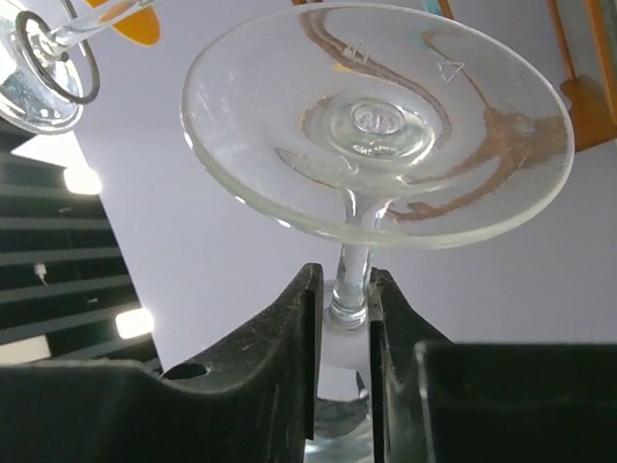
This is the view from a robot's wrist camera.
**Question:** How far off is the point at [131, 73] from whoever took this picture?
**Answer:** 0.940 metres

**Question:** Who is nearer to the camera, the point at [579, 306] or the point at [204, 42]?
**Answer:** the point at [579, 306]

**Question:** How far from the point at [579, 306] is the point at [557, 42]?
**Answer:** 0.387 metres

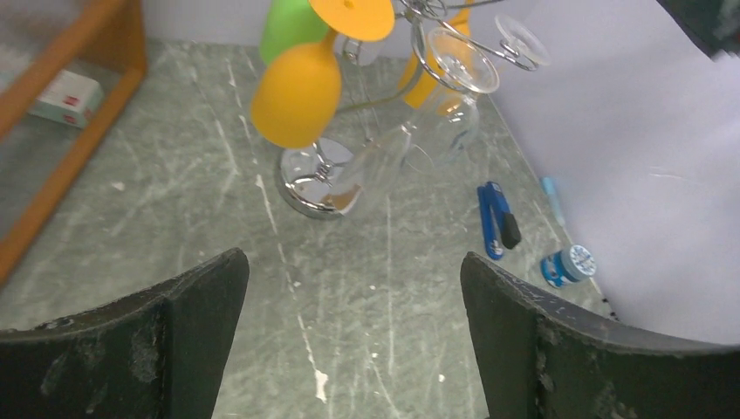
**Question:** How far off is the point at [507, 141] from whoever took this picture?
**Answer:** 0.865 metres

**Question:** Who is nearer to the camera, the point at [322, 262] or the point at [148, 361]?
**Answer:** the point at [148, 361]

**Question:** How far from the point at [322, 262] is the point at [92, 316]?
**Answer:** 0.462 metres

